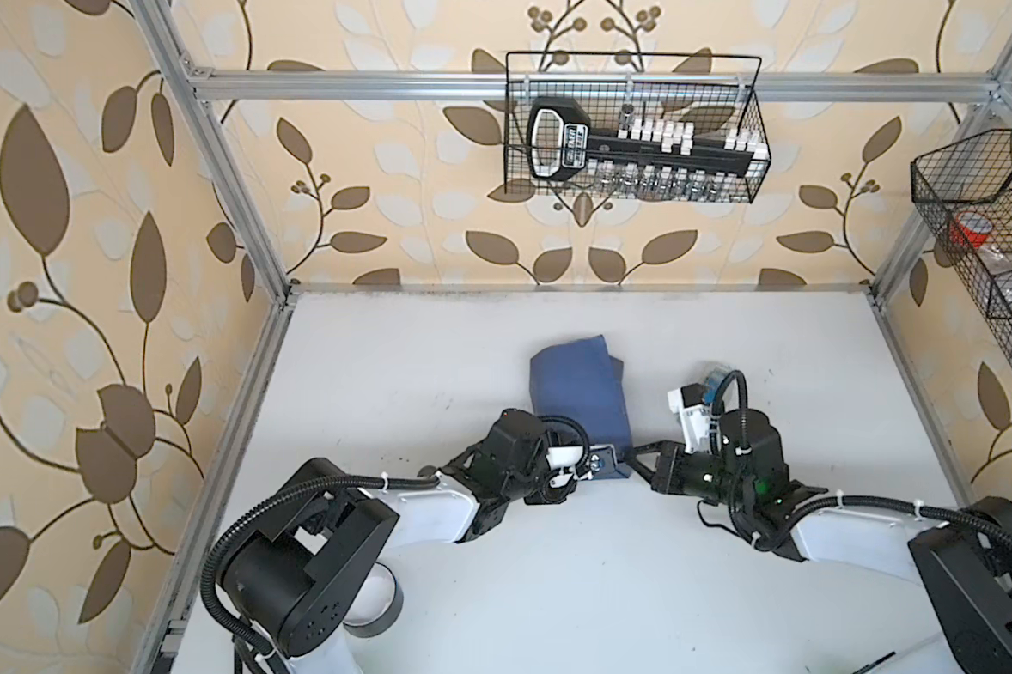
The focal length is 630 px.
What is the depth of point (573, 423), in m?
0.810
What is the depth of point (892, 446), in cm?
100.2
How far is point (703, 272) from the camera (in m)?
1.236
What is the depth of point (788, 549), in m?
0.672
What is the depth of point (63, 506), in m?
0.731
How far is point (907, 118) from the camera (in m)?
0.987
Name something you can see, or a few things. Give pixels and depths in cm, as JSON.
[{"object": "grey duct tape roll", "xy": [380, 607], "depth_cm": 81.0}, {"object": "black socket set rail", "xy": [562, 138], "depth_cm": 85.0}]
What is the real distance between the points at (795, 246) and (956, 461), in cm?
45.8
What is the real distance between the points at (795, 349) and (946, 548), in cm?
69.5
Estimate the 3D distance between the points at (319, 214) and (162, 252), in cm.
28.3
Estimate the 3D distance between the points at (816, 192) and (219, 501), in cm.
110.3
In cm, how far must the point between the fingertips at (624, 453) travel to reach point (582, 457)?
11.6
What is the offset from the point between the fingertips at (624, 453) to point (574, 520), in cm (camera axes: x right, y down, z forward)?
-6.8, 10.5, 4.0
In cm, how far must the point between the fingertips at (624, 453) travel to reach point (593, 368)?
17.8
